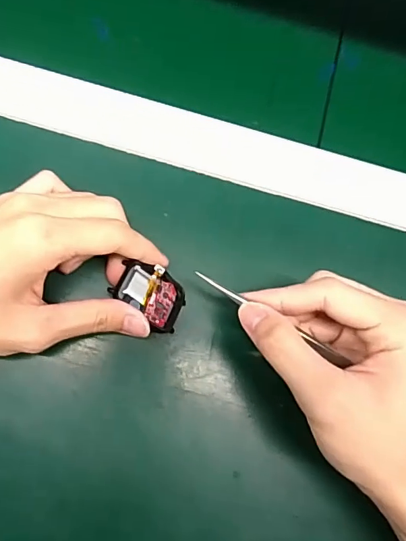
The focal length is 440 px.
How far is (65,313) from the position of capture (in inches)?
9.22

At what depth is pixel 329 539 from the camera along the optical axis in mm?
278

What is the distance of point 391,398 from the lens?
0.747 ft

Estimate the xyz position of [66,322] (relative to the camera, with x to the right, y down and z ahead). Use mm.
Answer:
(-77, 30, 234)

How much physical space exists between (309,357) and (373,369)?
3.3 cm

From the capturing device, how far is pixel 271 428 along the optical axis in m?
0.287

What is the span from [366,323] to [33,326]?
0.566ft

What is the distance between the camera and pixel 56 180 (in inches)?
10.70

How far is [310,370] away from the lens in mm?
223

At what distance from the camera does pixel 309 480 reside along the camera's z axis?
279 millimetres

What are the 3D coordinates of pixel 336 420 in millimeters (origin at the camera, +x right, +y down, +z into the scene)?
(63, 75, 222)

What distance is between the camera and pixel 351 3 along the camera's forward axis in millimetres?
732

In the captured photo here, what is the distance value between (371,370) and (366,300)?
0.115ft

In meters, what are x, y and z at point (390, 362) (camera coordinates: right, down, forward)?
(0.089, 0.047, 0.228)

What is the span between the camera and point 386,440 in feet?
0.745
